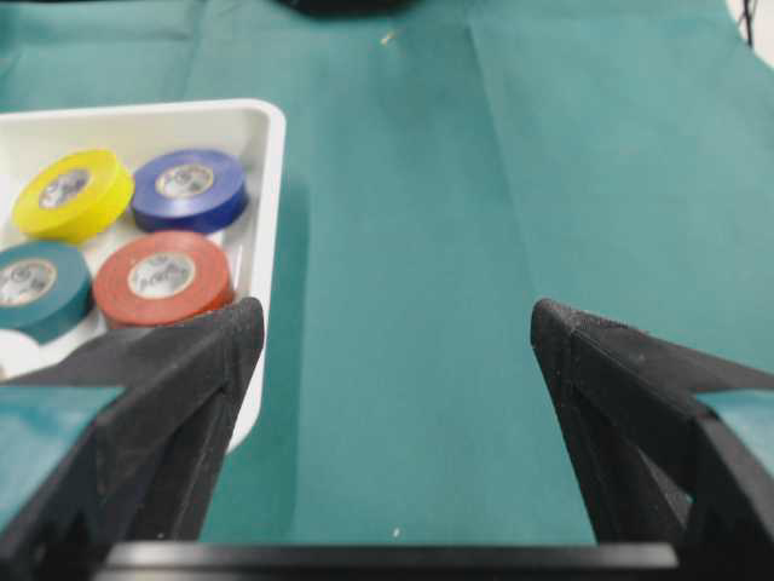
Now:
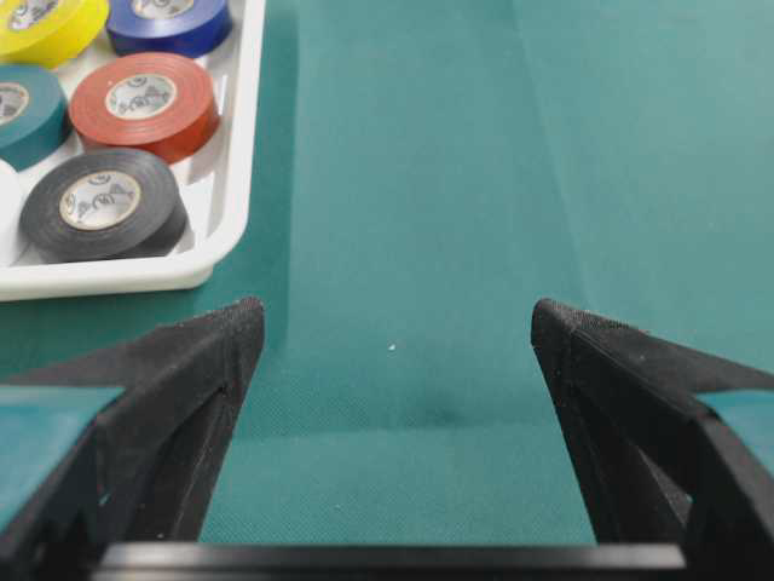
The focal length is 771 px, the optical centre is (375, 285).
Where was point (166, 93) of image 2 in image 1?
[185, 272]
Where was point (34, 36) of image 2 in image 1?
[63, 215]
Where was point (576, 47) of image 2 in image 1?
[569, 228]
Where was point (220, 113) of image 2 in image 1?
[236, 287]
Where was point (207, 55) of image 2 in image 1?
[224, 232]
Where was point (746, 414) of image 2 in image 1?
on the gripper
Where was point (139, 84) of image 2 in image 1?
[160, 262]
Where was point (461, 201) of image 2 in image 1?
[462, 382]
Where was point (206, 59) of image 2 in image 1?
[223, 237]
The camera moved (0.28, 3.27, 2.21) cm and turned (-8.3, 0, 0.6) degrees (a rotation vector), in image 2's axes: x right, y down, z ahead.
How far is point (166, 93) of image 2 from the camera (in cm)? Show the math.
In image 1: (185, 272)
Lens distortion: small
With the camera's turn undone = (185, 272) rotated by (8.3, 0, -0.6) degrees = (182, 161)
Shift in y = 161 - 93 = 68 px
Pixels from centre = 161 - 285 = -124 px
Depth = (focal length · move down - pixels from centre · move ahead) / shift = (771 · 3.27 - (-124) · 2.21) / 68 = (2521.17 - (-274.04)) / 68 = 2795.21 / 68 = 41.1 cm
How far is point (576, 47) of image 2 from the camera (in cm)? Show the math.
In image 1: (569, 228)
Lens distortion: small
With the camera's turn undone = (569, 228) rotated by (8.3, 0, -0.6) degrees = (572, 112)
Shift in y = 112 - 47 = 65 px
Pixels from centre = 112 - 285 = -173 px
Depth = (focal length · move down - pixels from centre · move ahead) / shift = (771 · 3.27 - (-173) · 2.21) / 65 = (2521.17 - (-382.33)) / 65 = 2903.5 / 65 = 44.7 cm
